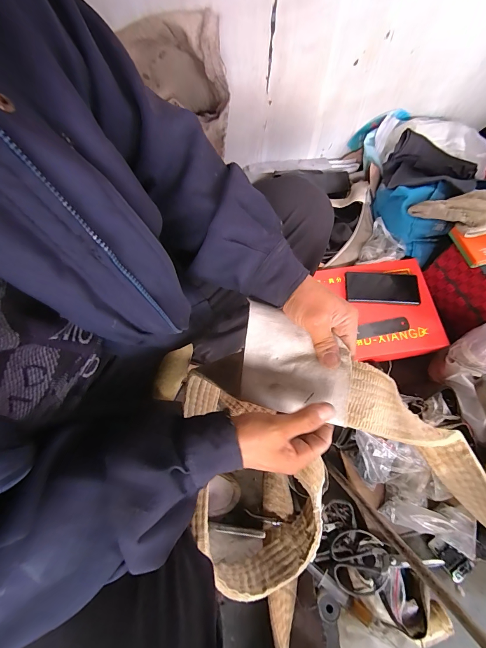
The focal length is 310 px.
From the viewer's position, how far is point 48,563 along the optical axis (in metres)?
0.25

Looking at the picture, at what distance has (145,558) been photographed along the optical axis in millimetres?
262

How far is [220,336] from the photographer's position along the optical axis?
2.008 feet

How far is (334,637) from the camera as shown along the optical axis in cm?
55.2

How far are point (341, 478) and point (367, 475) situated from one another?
0.05m

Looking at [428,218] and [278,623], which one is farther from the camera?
[428,218]

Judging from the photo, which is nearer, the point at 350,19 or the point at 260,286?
the point at 260,286

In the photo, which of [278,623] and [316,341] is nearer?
[316,341]

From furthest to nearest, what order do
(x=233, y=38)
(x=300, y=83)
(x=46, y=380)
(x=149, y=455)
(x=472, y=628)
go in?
1. (x=300, y=83)
2. (x=233, y=38)
3. (x=472, y=628)
4. (x=149, y=455)
5. (x=46, y=380)

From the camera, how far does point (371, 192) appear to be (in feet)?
2.36

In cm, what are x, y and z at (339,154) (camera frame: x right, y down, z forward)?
(23.6, -41.3, 76.4)

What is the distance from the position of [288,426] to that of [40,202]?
259 mm

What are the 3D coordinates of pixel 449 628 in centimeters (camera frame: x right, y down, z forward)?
(34.2, 50.4, 51.9)

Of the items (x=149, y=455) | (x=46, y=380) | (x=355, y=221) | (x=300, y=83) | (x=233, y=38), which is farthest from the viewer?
(x=355, y=221)

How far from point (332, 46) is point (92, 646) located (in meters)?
0.86

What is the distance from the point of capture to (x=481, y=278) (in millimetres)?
580

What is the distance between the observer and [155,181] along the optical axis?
307mm

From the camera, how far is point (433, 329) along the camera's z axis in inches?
25.07

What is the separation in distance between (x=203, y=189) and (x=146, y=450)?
265 mm

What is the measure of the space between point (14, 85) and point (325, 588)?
2.513 feet

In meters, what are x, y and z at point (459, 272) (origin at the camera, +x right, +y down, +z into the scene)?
(0.425, -0.101, 0.616)

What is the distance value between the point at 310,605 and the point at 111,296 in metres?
0.63

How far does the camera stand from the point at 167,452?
11.44 inches
